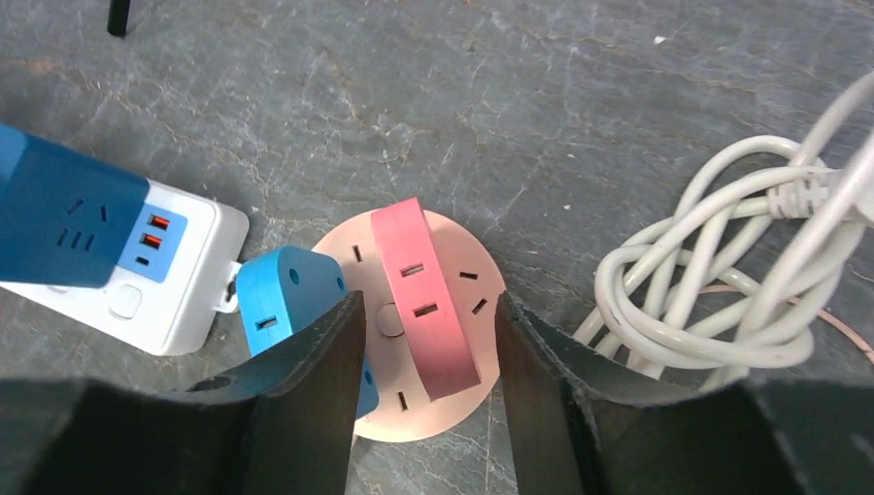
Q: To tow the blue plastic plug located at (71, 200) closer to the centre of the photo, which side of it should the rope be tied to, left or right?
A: right
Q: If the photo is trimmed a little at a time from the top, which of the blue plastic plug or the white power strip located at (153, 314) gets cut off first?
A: the blue plastic plug
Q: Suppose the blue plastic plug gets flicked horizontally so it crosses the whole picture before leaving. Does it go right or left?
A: right
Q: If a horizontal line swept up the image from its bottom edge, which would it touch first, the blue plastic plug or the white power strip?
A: the white power strip
